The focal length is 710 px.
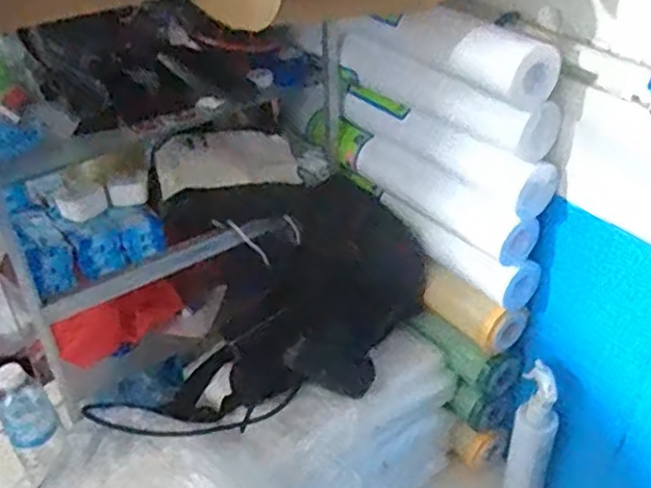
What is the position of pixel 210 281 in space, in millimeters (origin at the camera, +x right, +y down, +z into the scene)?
(-163, 54, 1006)

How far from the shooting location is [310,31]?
2.766 ft

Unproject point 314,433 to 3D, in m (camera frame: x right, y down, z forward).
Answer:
(-0.013, 0.219, 0.813)

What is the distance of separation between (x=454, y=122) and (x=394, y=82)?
88 millimetres

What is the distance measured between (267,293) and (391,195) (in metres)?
0.232

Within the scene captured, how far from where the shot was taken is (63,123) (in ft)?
2.537

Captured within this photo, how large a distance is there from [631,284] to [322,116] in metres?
0.428

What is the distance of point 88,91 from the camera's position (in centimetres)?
78.9

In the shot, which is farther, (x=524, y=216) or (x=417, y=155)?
(x=417, y=155)

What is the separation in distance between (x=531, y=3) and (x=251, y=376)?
0.535 meters

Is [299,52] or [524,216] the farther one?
[299,52]

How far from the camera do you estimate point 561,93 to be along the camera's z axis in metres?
0.683

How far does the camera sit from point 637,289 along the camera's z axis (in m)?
0.732

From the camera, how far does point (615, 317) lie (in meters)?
0.761

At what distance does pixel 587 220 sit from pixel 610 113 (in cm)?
12.4

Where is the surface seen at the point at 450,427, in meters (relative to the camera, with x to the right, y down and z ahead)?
(0.168, 0.247, 0.947)

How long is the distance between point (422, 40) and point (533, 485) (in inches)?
22.43

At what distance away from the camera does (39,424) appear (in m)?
0.921

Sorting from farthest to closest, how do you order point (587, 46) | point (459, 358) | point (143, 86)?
point (459, 358)
point (143, 86)
point (587, 46)

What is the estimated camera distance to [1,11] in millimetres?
560

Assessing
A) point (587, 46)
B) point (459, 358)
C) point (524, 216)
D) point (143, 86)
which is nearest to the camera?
point (587, 46)

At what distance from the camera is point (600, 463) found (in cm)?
83.8
